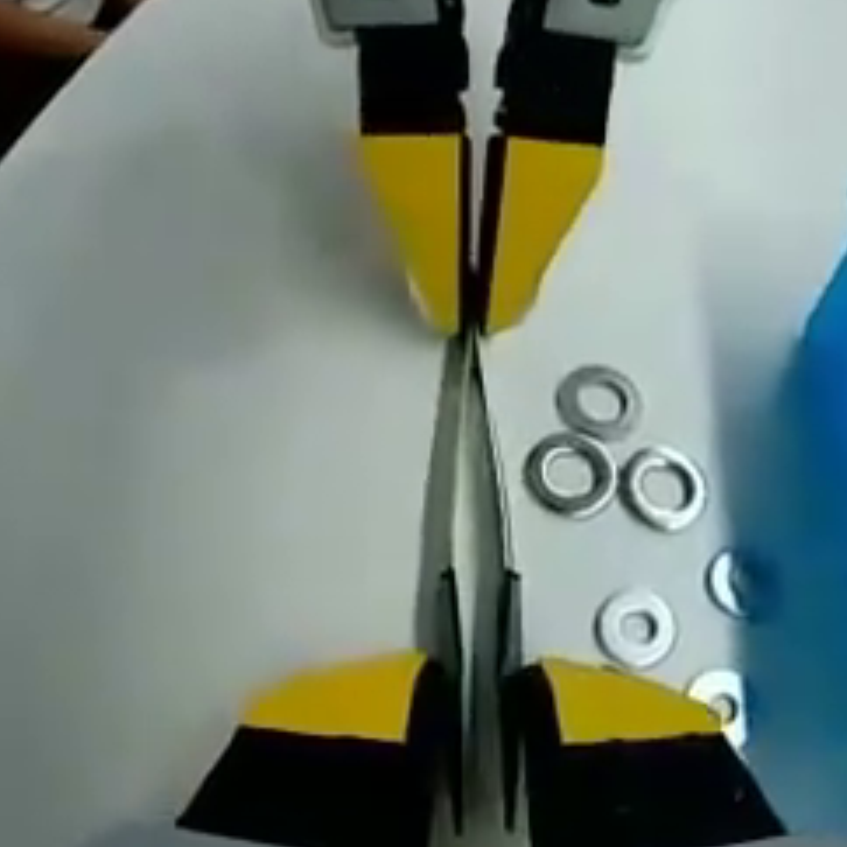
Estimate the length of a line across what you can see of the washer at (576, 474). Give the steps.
Actual size ≈ 1.9 cm
Edge pixels: (526, 474), (614, 474)
Apparent size = 614 - 526 = 88 px
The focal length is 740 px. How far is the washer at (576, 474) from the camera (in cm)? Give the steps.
Distance = focal length × actual size / apparent size = 740 × 1.9 / 88 = 16.0 cm
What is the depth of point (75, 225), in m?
0.18
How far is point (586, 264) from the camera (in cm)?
19.2
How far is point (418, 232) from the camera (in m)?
0.15
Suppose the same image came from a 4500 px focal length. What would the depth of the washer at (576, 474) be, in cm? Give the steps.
Distance = focal length × actual size / apparent size = 4500 × 1.9 / 88 = 97.2 cm
